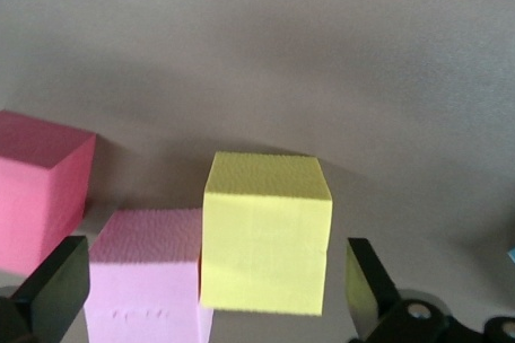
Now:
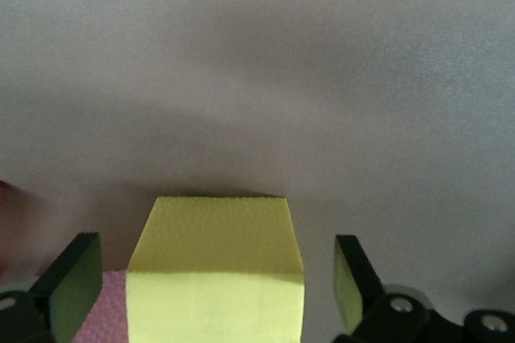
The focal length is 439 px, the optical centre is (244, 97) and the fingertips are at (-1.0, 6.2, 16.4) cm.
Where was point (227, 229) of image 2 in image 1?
[273, 173]
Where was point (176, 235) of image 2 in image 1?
[235, 175]
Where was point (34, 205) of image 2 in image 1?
[120, 154]
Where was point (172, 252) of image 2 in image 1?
[234, 184]
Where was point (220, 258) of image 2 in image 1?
[270, 189]
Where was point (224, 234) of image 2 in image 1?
[271, 176]
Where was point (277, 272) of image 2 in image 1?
[312, 199]
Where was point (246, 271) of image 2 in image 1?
[290, 197]
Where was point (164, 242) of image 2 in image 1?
[227, 178]
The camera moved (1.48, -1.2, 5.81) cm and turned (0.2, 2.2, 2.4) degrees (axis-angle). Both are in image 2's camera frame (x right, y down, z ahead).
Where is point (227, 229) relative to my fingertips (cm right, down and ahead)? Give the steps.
Match in image 1: (273, 173)
Lens distortion: small
Corrected for the turn = (273, 173) rotated by (-0.2, -2.2, -2.4) degrees = (259, 174)
Disparity in y = 174 - 229 = -55 px
Pixels from centre = 174 - 97 = 77 px
Depth = (focal length * move down - pixels from centre * move ahead) / disparity = (439 * (-1.2) - 77 * 5.81) / (-55) = (-526.8 - 447.37) / (-55) = -974.17 / (-55) = 17.7 cm
Right of the camera = (x - centre x) * depth / focal length = (227 - 244) * 17.7 / 439 = -0.7 cm
Down from the camera = (y - centre y) * depth / focal length = (229 - 97) * 17.7 / 439 = 5.3 cm
Offset = (right, down, depth) - fingertips = (-0.7, 5.3, 17.7) - (-1.0, 6.2, 16.4) = (0.3, -0.9, 1.3) cm
Is that point where the fingertips would close? maybe
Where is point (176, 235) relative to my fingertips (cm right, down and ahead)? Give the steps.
Match in image 1: (235, 175)
Lens distortion: small
Corrected for the turn = (235, 175) rotated by (-0.2, -2.2, -2.4) degrees = (221, 177)
Disparity in y = 177 - 235 = -58 px
Pixels from centre = 177 - 97 = 80 px
Depth = (focal length * move down - pixels from centre * move ahead) / disparity = (439 * (-1.2) - 80 * 5.81) / (-58) = (-526.8 - 464.8) / (-58) = -991.6 / (-58) = 17.1 cm
Right of the camera = (x - centre x) * depth / focal length = (176 - 244) * 17.1 / 439 = -2.6 cm
Down from the camera = (y - centre y) * depth / focal length = (235 - 97) * 17.1 / 439 = 5.4 cm
Offset = (right, down, depth) - fingertips = (-2.6, 5.4, 17.1) - (-1.0, 6.2, 16.4) = (-1.6, -0.8, 0.7) cm
Is that point where the fingertips would close? maybe
